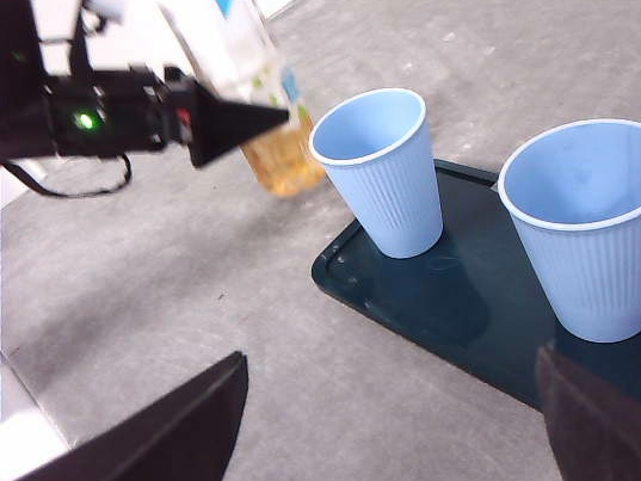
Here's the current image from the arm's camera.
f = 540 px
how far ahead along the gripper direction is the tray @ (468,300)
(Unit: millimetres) 219 mm
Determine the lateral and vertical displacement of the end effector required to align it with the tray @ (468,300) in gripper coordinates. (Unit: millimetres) Right 52 mm, down 99 mm
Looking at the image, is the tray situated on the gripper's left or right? Right
